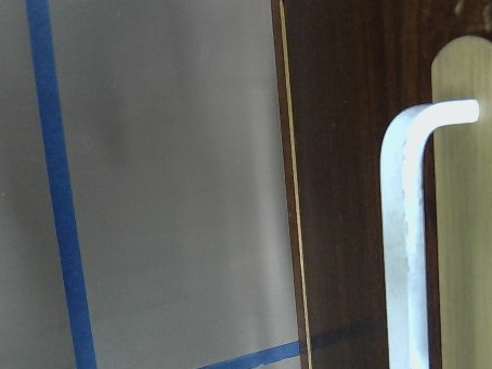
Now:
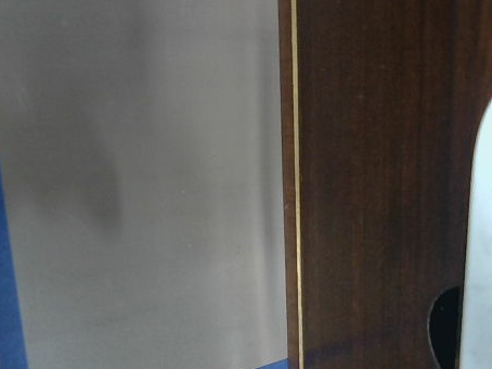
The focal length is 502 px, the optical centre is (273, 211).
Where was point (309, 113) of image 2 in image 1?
[300, 140]
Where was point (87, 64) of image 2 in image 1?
[131, 113]
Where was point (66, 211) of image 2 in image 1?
[118, 221]
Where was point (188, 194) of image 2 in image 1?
[209, 207]
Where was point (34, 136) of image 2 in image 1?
[94, 167]
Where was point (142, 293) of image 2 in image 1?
[176, 284]
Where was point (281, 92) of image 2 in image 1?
[281, 124]
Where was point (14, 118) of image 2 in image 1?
[81, 155]
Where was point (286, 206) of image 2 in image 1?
[289, 214]
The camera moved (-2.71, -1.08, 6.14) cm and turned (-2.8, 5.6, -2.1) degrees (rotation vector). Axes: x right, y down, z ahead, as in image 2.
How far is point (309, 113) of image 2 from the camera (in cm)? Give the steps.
Match in image 1: (300, 140)
Lens distortion: small
Corrected for the turn = (300, 140) rotated by (2.8, -5.6, 2.1) degrees = (254, 115)
Disparity in x = 254 − 309 = -55 px
Pixels from centre = 254 − 273 = -19 px
Depth = (focal length × move right − pixels from centre × move ahead) ÷ disparity = (502 × (-2.71) − (-19) × 6.14) ÷ (-55) = (-1360.42 − (-116.66)) ÷ (-55) = -1243.76 ÷ (-55) = 22.6 cm
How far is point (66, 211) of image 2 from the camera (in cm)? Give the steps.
Match in image 1: (118, 221)
Lens distortion: small
Corrected for the turn = (118, 221) rotated by (2.8, -5.6, 2.1) degrees = (62, 190)
Disparity in y = 190 − 211 = -21 px
Pixels from centre = 190 − 211 = -21 px
Depth = (focal length × move down − pixels from centre × move ahead) ÷ disparity = (502 × (-1.08) − (-21) × 6.14) ÷ (-21) = (-542.16 − (-128.94)) ÷ (-21) = -413.22 ÷ (-21) = 19.7 cm
